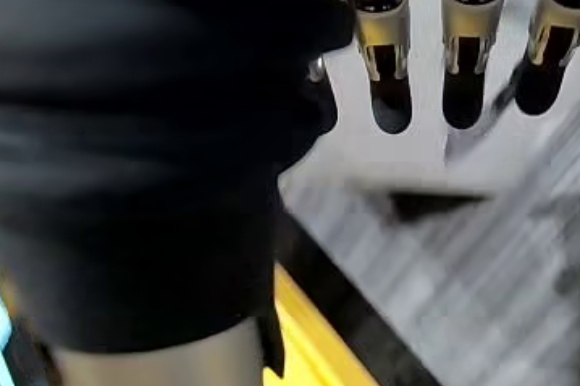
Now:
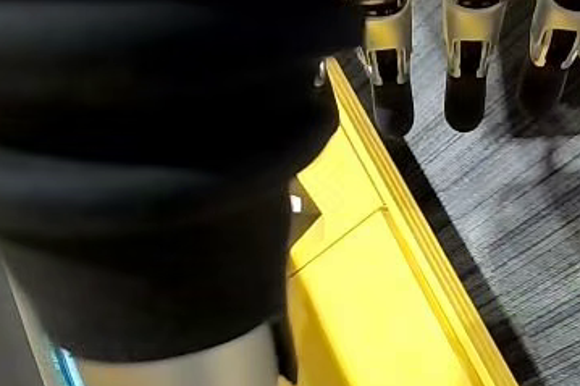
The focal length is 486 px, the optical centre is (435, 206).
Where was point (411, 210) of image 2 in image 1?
[313, 344]
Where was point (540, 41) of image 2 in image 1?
on the gripper
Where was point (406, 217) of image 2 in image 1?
[306, 353]
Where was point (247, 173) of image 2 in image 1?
on the gripper
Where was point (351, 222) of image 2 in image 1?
hidden
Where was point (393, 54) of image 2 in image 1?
on the gripper
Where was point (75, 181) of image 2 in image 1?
on the gripper
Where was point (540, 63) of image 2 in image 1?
on the gripper
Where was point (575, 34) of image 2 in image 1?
on the gripper
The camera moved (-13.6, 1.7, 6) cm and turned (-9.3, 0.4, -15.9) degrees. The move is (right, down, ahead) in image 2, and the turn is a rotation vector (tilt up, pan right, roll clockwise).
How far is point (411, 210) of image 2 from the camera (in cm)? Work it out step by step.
Match in image 1: (313, 344)
Lens distortion: small
Without the rotation = (313, 344) rotated by (9.3, -0.4, 15.9) degrees = (291, 225)
Parallax in x = 291 - 411 = -120 px
Pixels from centre = 291 - 435 = -144 px
Depth = (focal length * move right - pixels from centre * move ahead) / parallax = (486 * (-13.6) - (-144) * 6) / (-120) = (-6609.6 - (-864)) / (-120) = -5745.6 / (-120) = 47.9 cm
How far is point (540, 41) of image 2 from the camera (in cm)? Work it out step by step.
Match in image 1: it moves with the camera, so can't triangulate
Depth by eye ~ 12.8 cm
